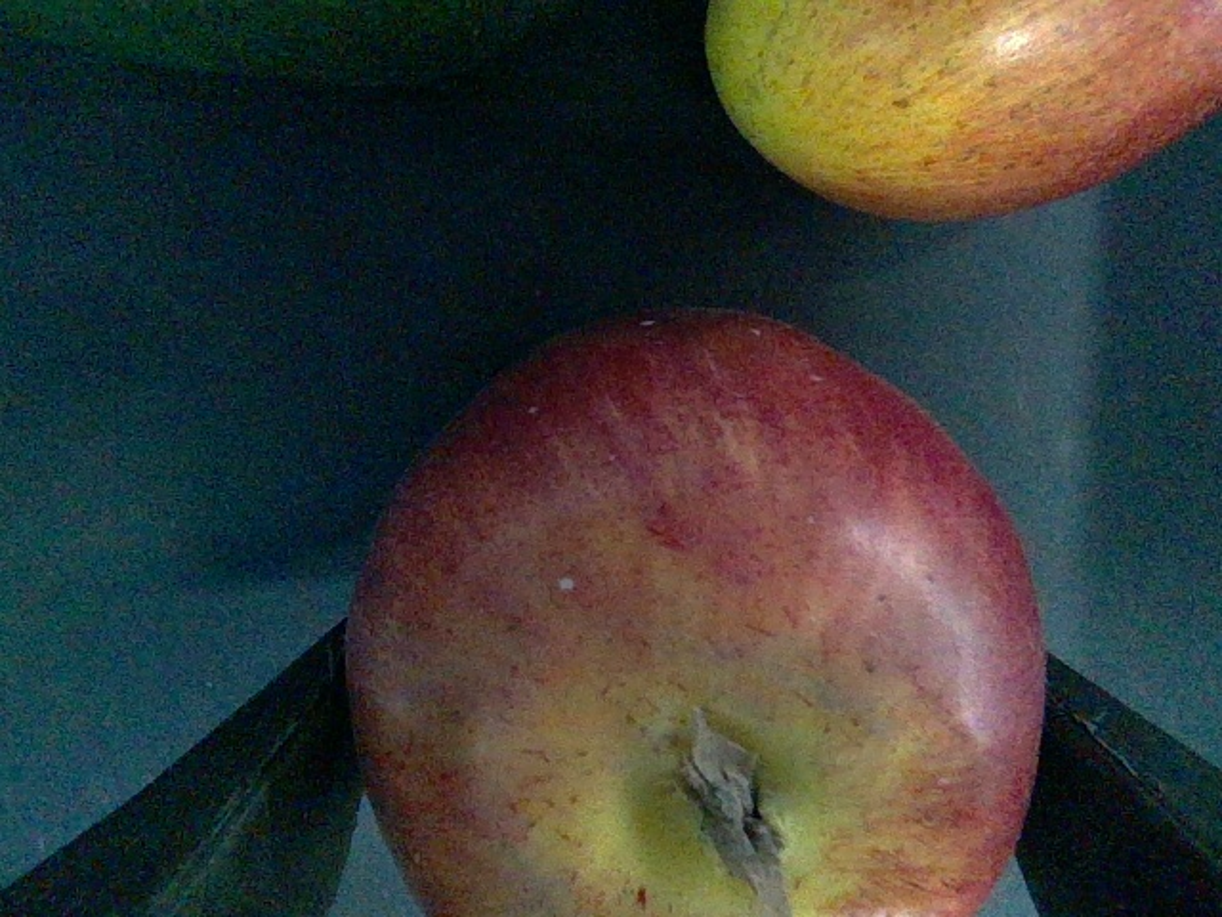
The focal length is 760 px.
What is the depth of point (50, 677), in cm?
12.0
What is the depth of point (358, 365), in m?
0.120
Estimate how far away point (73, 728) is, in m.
0.121
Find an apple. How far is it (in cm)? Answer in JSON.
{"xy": [697, 575], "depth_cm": 6.1}
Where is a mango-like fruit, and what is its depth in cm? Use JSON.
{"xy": [974, 98], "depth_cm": 7.8}
